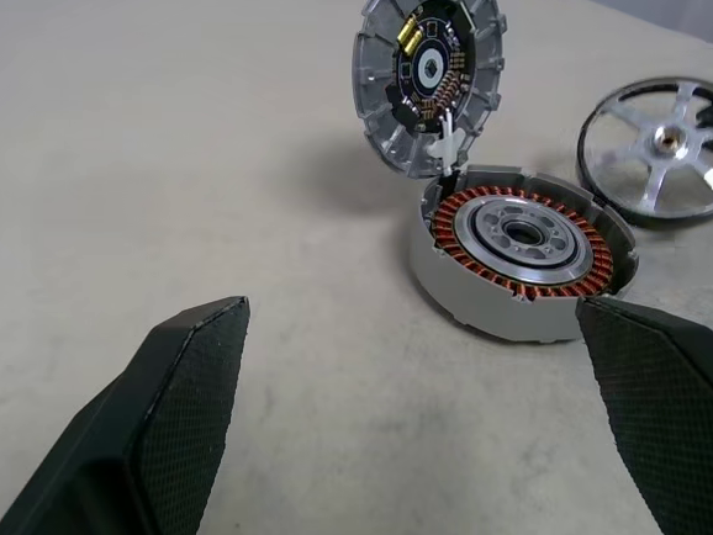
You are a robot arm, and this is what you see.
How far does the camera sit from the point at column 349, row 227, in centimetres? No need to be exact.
18 cm.
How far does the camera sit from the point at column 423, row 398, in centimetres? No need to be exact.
13 cm.
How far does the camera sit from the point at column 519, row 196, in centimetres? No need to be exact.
17 cm.
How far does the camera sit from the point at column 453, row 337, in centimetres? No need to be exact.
14 cm.
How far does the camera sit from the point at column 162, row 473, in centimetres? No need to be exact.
6 cm.
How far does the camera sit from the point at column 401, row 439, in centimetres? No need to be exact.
12 cm.
